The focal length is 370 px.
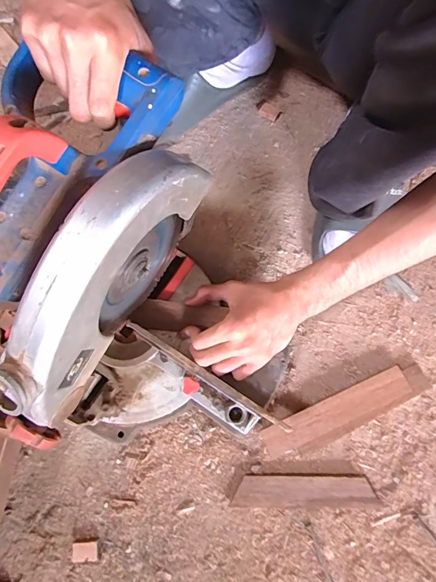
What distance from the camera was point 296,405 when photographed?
1.547 ft

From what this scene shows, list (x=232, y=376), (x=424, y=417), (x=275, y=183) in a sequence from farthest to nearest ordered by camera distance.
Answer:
(x=275, y=183)
(x=424, y=417)
(x=232, y=376)

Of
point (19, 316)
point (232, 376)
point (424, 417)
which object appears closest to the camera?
point (19, 316)

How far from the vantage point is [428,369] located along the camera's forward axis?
0.49 m

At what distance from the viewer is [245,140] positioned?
566 millimetres

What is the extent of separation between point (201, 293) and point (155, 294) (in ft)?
0.20

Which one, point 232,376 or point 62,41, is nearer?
point 62,41

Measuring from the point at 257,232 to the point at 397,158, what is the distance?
28.3 centimetres

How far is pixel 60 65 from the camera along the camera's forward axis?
0.948ft

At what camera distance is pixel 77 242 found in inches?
9.68

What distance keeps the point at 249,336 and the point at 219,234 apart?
0.627 ft

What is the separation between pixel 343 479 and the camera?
45.1cm

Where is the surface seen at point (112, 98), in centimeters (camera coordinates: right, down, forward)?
(-8.2, -15.1, 28.7)

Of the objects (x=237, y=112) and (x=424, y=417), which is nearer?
(x=424, y=417)

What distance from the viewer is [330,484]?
0.45m

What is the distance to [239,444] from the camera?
1.504ft

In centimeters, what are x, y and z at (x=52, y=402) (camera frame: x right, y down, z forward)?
(-14.0, 9.4, 31.2)

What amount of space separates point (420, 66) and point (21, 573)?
1.966 feet

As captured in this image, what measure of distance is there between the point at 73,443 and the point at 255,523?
0.24 metres

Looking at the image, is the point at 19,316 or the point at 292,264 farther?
the point at 292,264

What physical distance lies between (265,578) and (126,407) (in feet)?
0.83

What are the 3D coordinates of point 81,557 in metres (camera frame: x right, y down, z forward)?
(-0.155, 0.303, 0.418)

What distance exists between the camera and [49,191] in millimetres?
286
